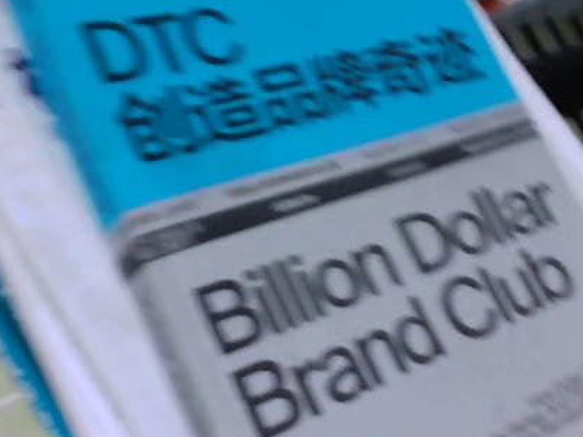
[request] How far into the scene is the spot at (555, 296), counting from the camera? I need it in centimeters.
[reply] Its depth is about 31.1 centimeters.
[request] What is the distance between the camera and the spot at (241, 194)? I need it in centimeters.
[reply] I'd say 27.5 centimeters.
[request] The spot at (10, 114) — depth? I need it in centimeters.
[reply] It's about 27.9 centimeters away.
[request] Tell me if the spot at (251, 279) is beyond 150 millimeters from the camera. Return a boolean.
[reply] True
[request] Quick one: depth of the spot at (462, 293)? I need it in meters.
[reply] The camera is 0.295 meters from the spot at (462, 293).
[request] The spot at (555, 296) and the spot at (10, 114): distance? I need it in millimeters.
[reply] They're about 198 millimeters apart.
